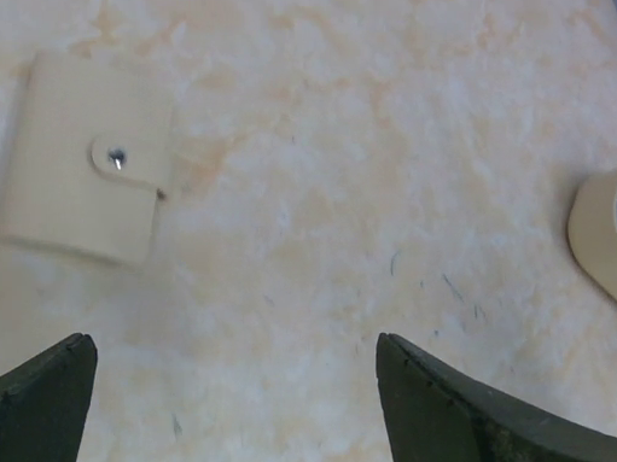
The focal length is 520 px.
Prompt: If the robot picked up the oval cream-rimmed dish at pixel (x=599, y=227), would it need to carry it left or right to reach the tan card holder at pixel (x=81, y=157)?
Response: Left

Prompt: When the oval cream-rimmed dish at pixel (x=599, y=227) is the comparison point, does the tan card holder at pixel (x=81, y=157) sit closer to the camera or farther from it?
Response: Closer

